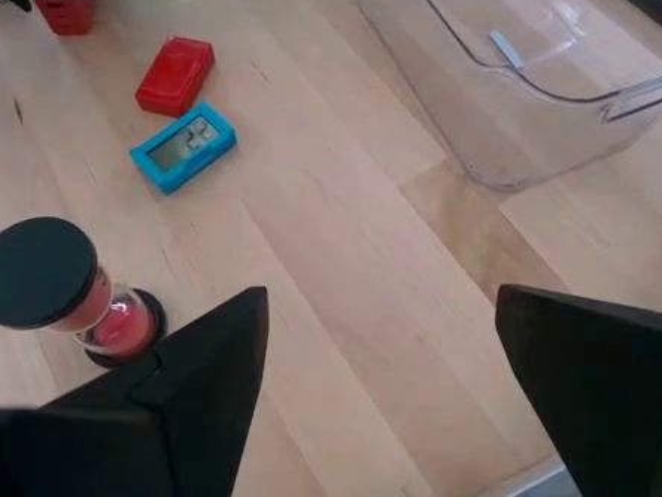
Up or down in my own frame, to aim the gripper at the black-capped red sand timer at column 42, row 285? down
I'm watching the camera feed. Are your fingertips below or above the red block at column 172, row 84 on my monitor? below
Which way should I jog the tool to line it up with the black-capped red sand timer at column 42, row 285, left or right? left
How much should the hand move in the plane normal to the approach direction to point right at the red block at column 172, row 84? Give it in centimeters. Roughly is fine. left: 13 centimeters / up: 3 centimeters
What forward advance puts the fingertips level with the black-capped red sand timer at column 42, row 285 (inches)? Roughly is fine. 3 inches
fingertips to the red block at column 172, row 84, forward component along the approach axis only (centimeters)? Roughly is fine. 26 centimeters
